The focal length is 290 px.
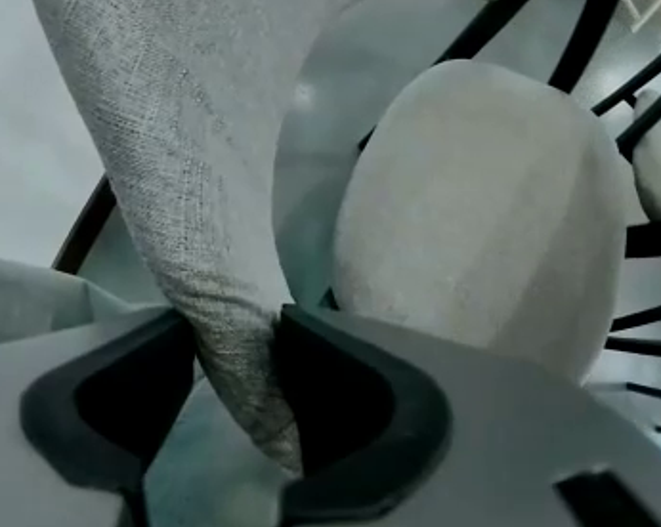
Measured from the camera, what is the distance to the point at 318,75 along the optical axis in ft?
2.554

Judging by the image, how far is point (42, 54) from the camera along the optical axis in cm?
25.7

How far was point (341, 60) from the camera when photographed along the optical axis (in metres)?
0.794

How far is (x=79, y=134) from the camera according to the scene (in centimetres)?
44.0
